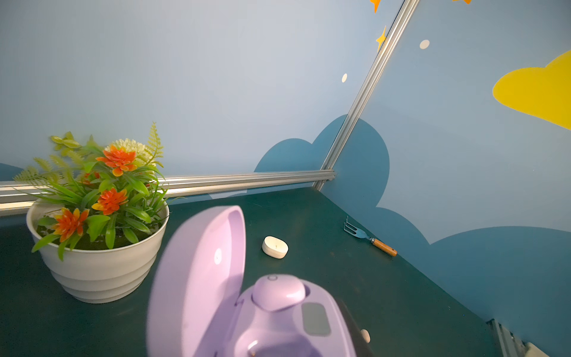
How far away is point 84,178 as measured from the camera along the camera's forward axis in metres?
0.222

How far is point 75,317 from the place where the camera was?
0.247 m

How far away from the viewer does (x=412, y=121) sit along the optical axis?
68.4 centimetres

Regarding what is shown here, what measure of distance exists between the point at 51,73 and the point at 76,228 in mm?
203

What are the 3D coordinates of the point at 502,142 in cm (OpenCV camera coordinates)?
(62.0, -14.9, 56.2)

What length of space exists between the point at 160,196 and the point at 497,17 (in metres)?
0.903

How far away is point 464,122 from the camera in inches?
23.83

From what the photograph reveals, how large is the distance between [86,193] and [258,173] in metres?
0.387

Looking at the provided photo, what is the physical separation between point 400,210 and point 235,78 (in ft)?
2.262

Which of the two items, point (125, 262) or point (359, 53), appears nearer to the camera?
point (125, 262)

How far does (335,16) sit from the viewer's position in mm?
493

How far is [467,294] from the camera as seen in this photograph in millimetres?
655

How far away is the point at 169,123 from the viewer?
375 millimetres

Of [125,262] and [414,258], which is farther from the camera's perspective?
[414,258]

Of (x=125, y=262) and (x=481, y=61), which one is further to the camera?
(x=481, y=61)

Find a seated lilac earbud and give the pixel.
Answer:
(277,291)

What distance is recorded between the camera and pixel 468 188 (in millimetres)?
620

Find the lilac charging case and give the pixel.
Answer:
[246,312]

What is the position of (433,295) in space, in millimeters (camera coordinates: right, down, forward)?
(458, 269, 600)
